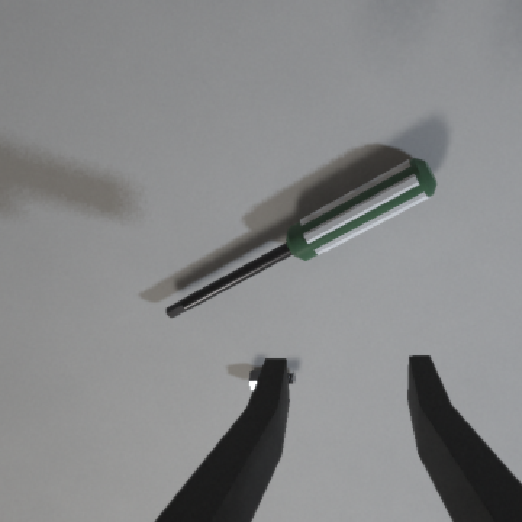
Prompt: Distance and direction, both horizontal and vertical, from the gripper's aim to the screwdriver? Answer in a sentence.
Response: Aligning the claw with the screwdriver in the end effector's frame takes 0.006 meters to the left and 0.029 meters up.

Prompt: Aligning with the surface at <444, 245>. Lateral correction? Vertical correction? Answer in a sentence.
Response: The planar move that aligns the end effector with the surface at <444, 245> is 0.042 meters to the right and 0.015 meters up.

Prompt: I need to know whether the surface at <479, 235> is less than 0.23 meters from the hand's fingertips.
Response: Yes

Prompt: What's the remaining forward stroke to the screwdriver? Answer in a sentence.
Response: The remaining forward travel before the fingers are even with the screwdriver is 0.061 meters.

Prompt: How far is the surface at <10, 435> from where the fingertips are? Tell me briefly.
Response: Distance from the fingertips to the surface at <10, 435>: 0.259 meters.

Prompt: How far ahead of your fingertips is the surface at <444, 245>, counting only the way the gripper faces? Answer in a sentence.
Response: Depth-wise, along the approach, the surface at <444, 245> lies in front of the fingers by 0.076 meters.

